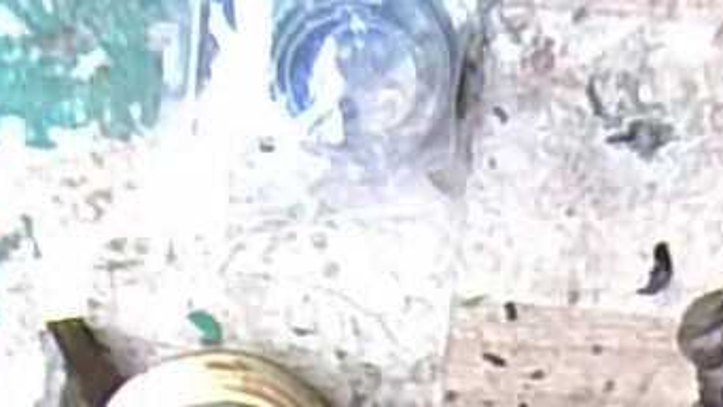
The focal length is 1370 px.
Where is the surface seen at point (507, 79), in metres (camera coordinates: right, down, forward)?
(0.051, -0.043, 0.479)

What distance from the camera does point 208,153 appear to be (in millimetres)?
481

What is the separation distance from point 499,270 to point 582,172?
0.149 ft

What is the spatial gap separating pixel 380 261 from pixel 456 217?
1.25 inches

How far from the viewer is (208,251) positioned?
1.623 feet

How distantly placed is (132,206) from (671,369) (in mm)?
202

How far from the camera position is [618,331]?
19.31 inches

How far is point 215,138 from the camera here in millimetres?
476

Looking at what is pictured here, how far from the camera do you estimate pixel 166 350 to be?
503 millimetres

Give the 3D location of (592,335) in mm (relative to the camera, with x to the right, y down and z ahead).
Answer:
(83, 48, 491)

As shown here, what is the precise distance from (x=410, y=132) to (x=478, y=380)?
0.094m

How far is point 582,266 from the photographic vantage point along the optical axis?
0.487 meters

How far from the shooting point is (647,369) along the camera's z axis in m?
0.492

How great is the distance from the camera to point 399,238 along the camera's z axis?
48.8cm

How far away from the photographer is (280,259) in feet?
1.617

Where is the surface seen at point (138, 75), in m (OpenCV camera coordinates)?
(-0.079, -0.045, 0.486)

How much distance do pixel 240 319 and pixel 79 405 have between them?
0.211ft

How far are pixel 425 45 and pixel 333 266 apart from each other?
3.37 inches
